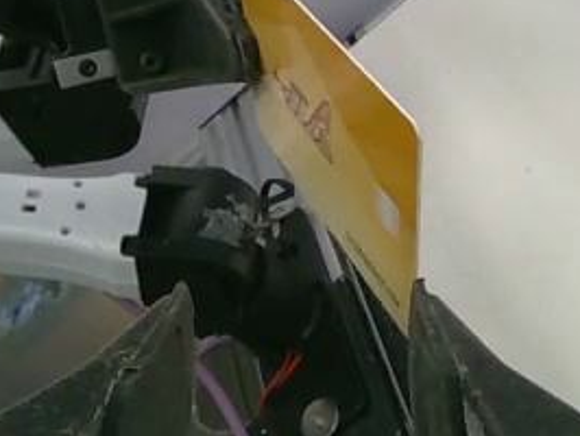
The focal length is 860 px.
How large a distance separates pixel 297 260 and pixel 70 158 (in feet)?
0.768

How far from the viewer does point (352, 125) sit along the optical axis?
162 mm

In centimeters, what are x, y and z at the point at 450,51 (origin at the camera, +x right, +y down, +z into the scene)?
(12.2, -12.6, 64.1)

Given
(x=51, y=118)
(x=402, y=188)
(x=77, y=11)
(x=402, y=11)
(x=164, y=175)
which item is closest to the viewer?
(x=402, y=188)

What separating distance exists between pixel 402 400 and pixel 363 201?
1.206ft

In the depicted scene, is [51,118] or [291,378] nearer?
[51,118]

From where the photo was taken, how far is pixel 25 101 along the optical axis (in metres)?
0.389

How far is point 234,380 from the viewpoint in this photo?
61.8 centimetres

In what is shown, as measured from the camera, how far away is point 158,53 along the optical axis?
0.262 metres

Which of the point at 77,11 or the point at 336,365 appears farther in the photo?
the point at 336,365

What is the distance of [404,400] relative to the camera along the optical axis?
0.515 meters

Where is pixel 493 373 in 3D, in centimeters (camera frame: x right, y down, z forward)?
(2.5, 1.9, 10.3)

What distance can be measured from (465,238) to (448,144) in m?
0.083

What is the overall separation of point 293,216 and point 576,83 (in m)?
0.228

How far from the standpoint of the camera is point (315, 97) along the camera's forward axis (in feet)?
0.579

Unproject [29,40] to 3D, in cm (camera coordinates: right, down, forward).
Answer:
(-11.1, -7.6, 37.1)

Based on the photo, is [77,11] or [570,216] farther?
[570,216]

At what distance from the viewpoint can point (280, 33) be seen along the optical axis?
18.7cm

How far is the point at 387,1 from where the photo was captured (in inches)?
30.75

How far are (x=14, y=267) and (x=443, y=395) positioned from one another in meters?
0.453

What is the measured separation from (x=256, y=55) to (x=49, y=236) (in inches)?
12.87

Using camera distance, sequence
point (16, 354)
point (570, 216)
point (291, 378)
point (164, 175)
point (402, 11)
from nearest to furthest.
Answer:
1. point (570, 216)
2. point (164, 175)
3. point (291, 378)
4. point (402, 11)
5. point (16, 354)

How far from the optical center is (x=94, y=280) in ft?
1.692
